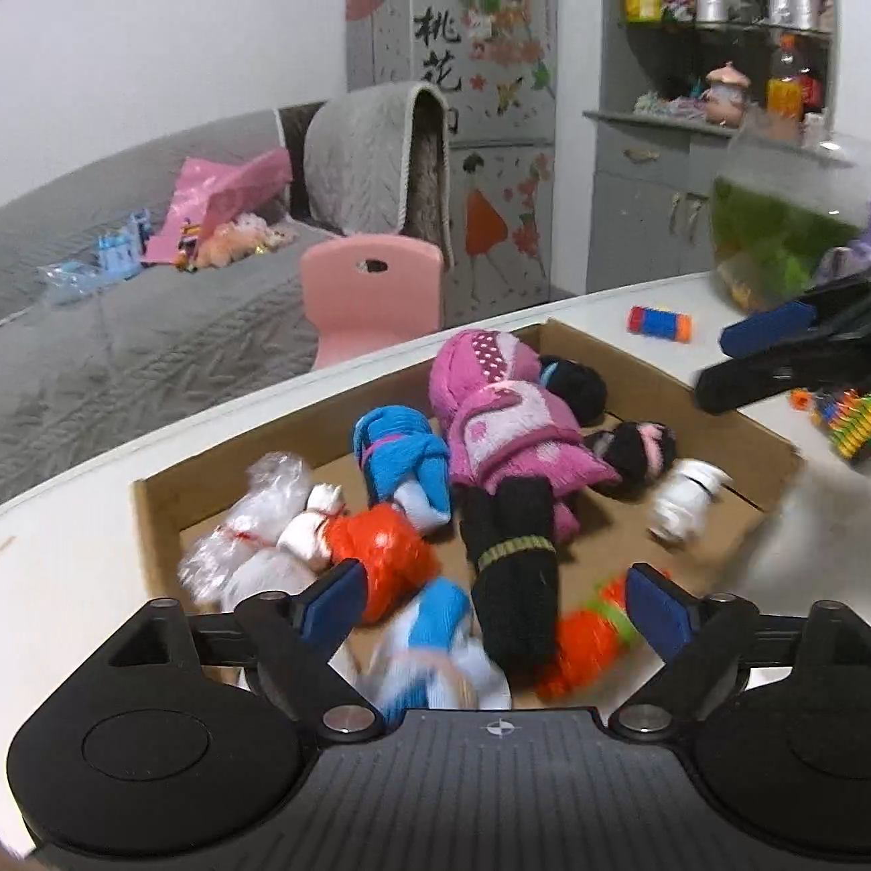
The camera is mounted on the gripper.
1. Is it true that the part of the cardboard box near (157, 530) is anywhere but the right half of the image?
Yes.
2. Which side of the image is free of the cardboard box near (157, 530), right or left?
Right.
